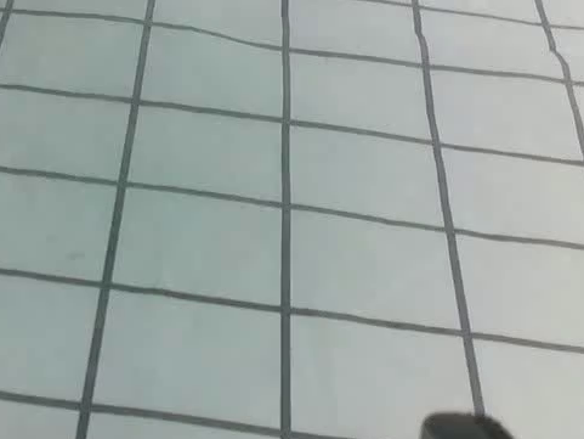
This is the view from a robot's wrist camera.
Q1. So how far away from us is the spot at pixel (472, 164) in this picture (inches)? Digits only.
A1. 13.4

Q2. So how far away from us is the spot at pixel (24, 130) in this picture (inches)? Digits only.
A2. 12.3

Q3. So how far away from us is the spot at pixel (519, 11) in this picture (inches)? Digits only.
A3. 16.1

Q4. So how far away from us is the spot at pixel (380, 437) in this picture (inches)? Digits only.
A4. 10.2

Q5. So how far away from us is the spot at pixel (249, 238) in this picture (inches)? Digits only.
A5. 11.7

